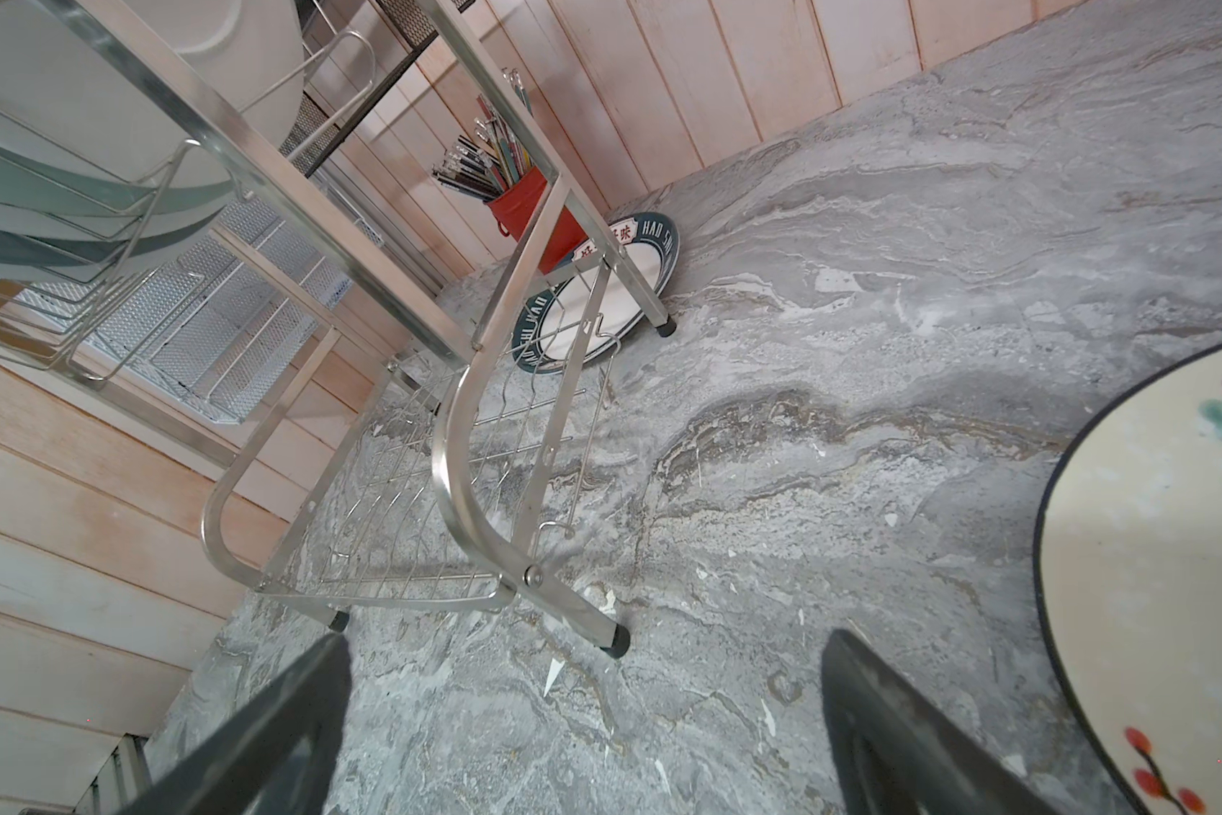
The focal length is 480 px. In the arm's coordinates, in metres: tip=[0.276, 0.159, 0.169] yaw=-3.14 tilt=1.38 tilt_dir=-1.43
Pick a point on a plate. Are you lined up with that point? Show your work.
Plate: at (1157, 702)
Where the gripper would land if it went straight down: (832, 811)
Error right in the image ≈ 0.102 m
Error up in the image ≈ 0.011 m
Image right, in the arm's axes = (cos(yaw), sin(yaw)) = (cos(-3.14), sin(-3.14)) = (-1.000, -0.002)
Image up, in the arm's axes = (-sin(yaw), cos(yaw)) = (0.002, -1.000)
Move = error right × image right + error up × image up = 0.102 × (-1.000, -0.002) + 0.011 × (0.002, -1.000) = (-0.102, -0.011) m
New position = tip + move = (0.276, 0.159) + (-0.102, -0.011) = (0.174, 0.148) m
Length of the move = √((-0.102)² + (-0.011)²) = 0.103 m
Lined up (within 0.02 m)? 0.103 ≥ 0.02, so no
